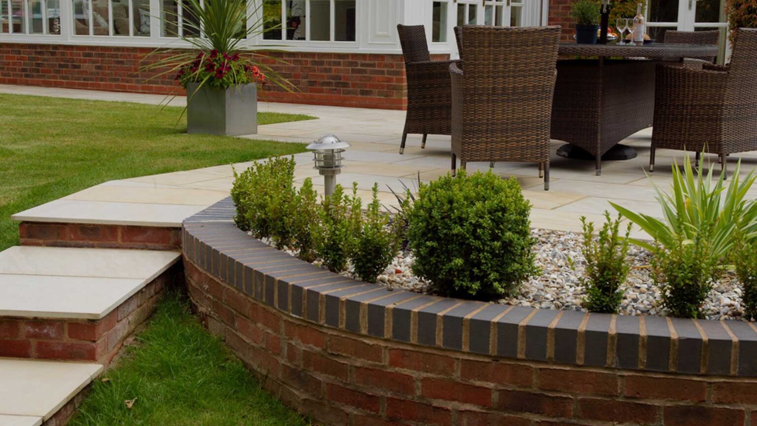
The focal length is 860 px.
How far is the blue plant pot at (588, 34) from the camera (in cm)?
585.2
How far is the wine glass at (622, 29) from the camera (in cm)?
601.6
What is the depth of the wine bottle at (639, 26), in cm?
600.4
